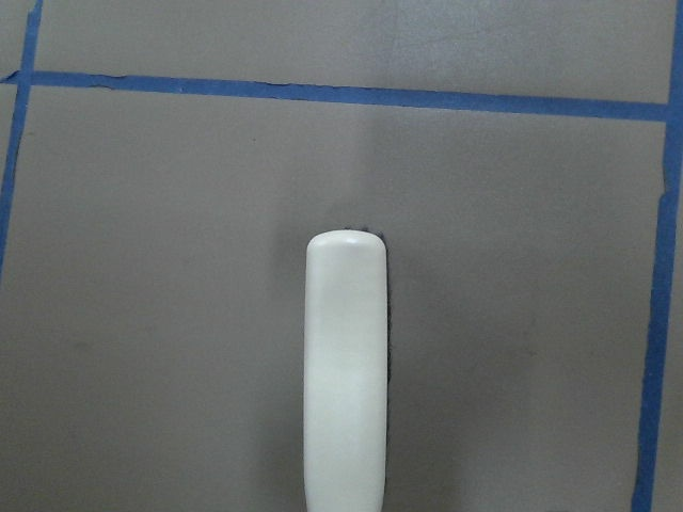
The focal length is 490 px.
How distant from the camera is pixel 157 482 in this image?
0.985ft

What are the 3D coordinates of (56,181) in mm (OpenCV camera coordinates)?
(-186, -47, 320)

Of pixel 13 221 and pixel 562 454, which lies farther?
pixel 13 221

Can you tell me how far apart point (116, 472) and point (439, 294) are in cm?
22.5

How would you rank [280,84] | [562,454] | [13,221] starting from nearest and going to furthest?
1. [562,454]
2. [280,84]
3. [13,221]

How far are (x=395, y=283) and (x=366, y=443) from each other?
0.090 m

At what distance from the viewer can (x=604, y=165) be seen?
0.270 metres

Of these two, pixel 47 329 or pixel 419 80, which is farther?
pixel 47 329

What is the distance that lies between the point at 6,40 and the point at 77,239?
0.146 m

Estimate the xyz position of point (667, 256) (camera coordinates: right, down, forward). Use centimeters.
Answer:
(17.4, 0.1, 26.3)

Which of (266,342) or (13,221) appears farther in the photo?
(13,221)

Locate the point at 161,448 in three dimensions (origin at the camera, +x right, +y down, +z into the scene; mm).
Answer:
(-111, 119, 301)

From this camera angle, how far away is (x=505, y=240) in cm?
27.6

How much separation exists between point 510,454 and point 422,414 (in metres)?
0.052

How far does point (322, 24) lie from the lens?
0.297m

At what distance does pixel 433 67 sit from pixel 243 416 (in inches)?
9.20

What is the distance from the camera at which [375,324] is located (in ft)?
0.792

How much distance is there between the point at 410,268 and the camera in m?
0.283

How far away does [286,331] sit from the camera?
293mm

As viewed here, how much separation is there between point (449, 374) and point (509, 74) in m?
0.174

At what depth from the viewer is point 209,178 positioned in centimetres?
30.4

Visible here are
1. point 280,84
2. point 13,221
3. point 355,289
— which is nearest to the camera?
point 355,289

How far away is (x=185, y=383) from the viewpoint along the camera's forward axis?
30.1 cm
